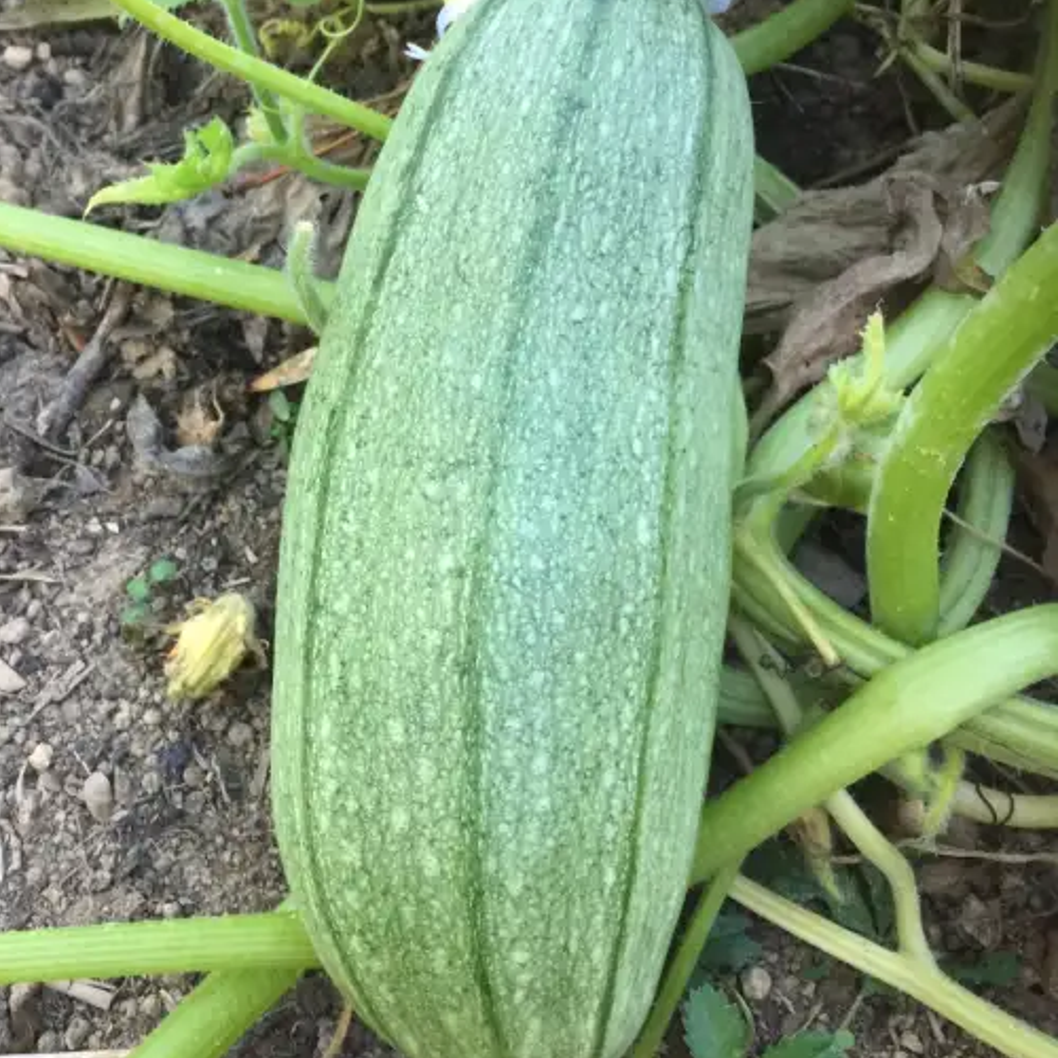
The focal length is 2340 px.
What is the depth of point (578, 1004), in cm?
61.5
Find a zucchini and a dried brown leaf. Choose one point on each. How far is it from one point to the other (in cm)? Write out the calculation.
Zucchini: at (519, 536), depth: about 60.4 cm
Dried brown leaf: at (866, 248), depth: about 72.3 cm
Offset in the image plane: about 13.9 cm
Depth offset = 72.3 - 60.4 = 11.9 cm
Total distance = sqrt(offset in the image plane^2 + depth offset^2) = sqrt(13.9^2 + 11.9^2) = 18.3 cm
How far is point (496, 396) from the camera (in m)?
0.61
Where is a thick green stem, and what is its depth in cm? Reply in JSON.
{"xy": [174, 24], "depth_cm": 65.4}
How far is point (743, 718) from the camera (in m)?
0.71
